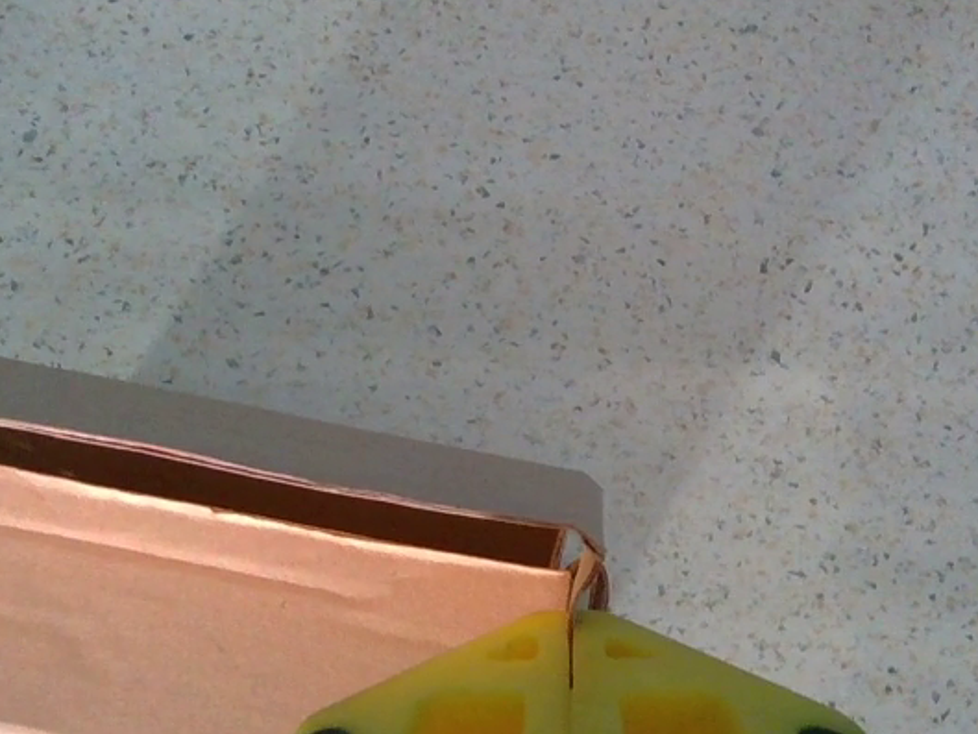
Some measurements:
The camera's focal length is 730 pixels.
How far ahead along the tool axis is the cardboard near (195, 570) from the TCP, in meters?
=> 0.012 m.
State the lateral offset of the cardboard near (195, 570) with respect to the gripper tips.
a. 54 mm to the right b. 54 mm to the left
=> b
